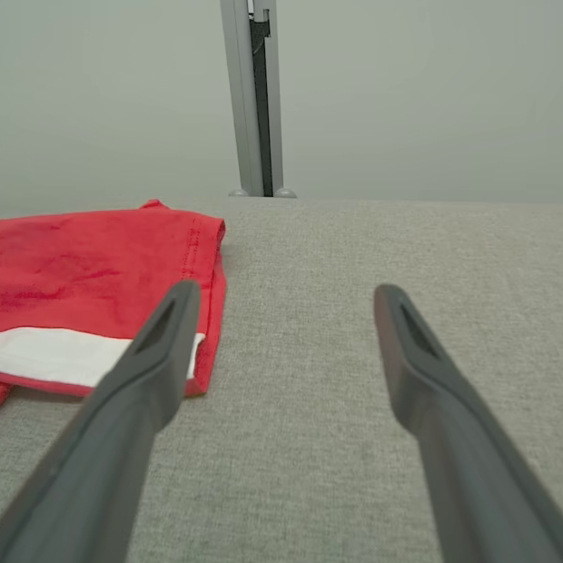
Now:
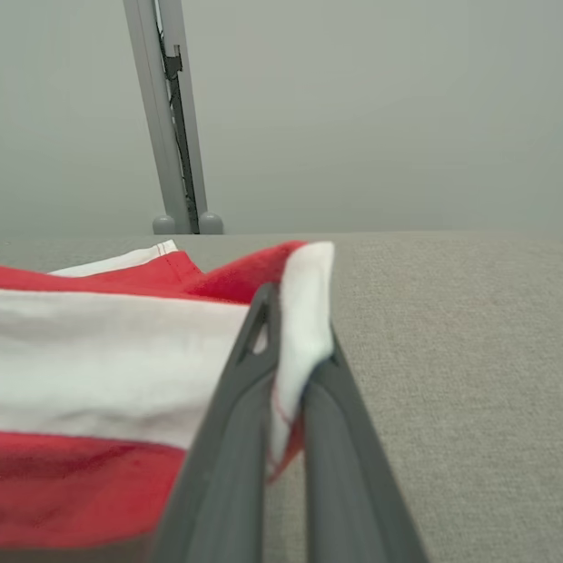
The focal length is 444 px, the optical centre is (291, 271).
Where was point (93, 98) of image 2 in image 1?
[180, 65]
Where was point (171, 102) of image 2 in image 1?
[254, 70]
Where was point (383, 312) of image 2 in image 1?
[505, 275]
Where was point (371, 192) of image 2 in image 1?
[458, 173]
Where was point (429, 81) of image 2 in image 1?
[533, 52]
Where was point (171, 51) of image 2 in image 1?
[259, 15]
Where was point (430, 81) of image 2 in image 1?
[535, 52]
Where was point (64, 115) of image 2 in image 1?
[150, 83]
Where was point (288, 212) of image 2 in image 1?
[366, 192]
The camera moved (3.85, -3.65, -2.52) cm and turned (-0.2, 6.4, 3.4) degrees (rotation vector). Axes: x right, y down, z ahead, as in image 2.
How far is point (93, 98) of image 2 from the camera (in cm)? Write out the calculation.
In image 1: (180, 65)
Lens distortion: small
With the camera's turn undone = (180, 65) rotated by (0.2, -6.4, -3.4) degrees = (113, 64)
Shift in y = 64 - 98 = -34 px
Pixels from centre = 64 - 271 = -207 px
Depth = (focal length * move down - pixels from centre * move ahead) / shift = (444 * (-3.65) - (-207) * (-2.52)) / (-34) = (-1620.6 - 521.64) / (-34) = -2142.24 / (-34) = 63.0 cm
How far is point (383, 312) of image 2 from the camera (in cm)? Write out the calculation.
In image 1: (505, 275)
Lens distortion: small
With the camera's turn undone = (505, 275) rotated by (0.2, -6.4, -3.4) degrees = (447, 263)
Shift in x = 447 - 383 = 64 px
Pixels from centre = 447 - 291 = 156 px
Depth = (focal length * move right - pixels from centre * move ahead) / shift = (444 * 3.85 - 156 * (-2.52)) / 64 = (1709.4 - (-393.12)) / 64 = 2102.52 / 64 = 32.9 cm
